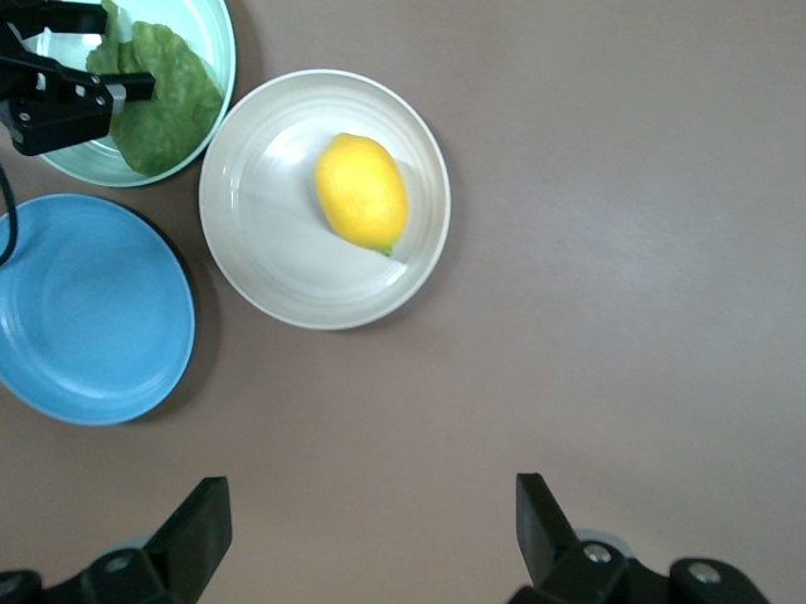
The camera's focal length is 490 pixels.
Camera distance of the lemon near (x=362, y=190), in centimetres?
It's roughly 33.8 centimetres from the lens.
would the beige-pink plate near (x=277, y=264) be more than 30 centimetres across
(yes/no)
No
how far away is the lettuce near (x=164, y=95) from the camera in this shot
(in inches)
Maybe 15.1 inches.
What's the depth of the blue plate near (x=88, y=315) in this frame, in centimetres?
Somewhere near 43.0 centimetres.
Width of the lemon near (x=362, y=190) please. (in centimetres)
Somewhere near 7.6 centimetres.
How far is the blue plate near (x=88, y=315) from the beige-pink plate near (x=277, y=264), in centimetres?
Approximately 18.1 centimetres.
